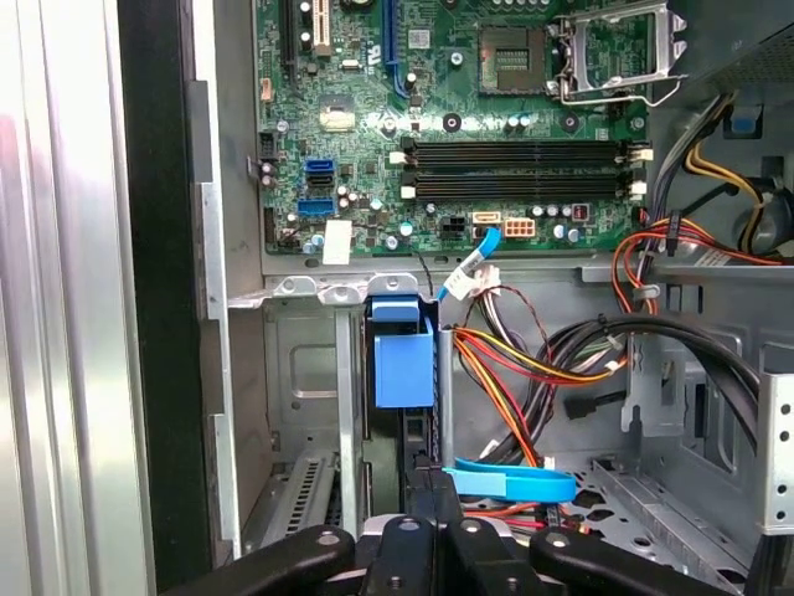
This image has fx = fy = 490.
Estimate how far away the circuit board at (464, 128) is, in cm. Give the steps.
True size ~ 24.2 cm
Edge pixels: (259, 128), (644, 128)
Size in pixels = 644 - 259 = 385 px
Depth = focal length * true size / size in pixels = 490 * 24.2 / 385 = 30.8 cm
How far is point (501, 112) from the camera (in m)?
0.307
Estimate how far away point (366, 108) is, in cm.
30.4
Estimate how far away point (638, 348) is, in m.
0.279
